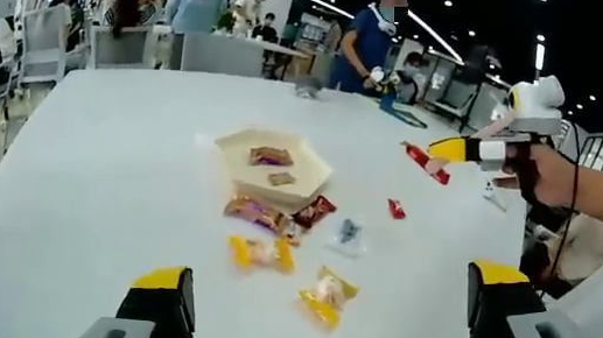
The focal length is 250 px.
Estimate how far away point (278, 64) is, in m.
4.395
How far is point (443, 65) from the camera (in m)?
5.456
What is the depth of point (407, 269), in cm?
32.8
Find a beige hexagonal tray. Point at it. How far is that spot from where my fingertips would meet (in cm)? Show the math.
Where the fingertips would meet: pixel (320, 248), depth ≈ 12.4 cm
Beige hexagonal tray: pixel (310, 170), depth ≈ 48.1 cm
Forward = object depth - fingertip depth = 48.1 - 12.4 = 35.7 cm
Right of the fingertips ≈ -2.7 cm
Down from the fingertips ≈ -1.6 cm
Distance = √(forward² + right² + down²) = √(35.7² + (-2.7)² + (-1.6)²) = 35.8 cm
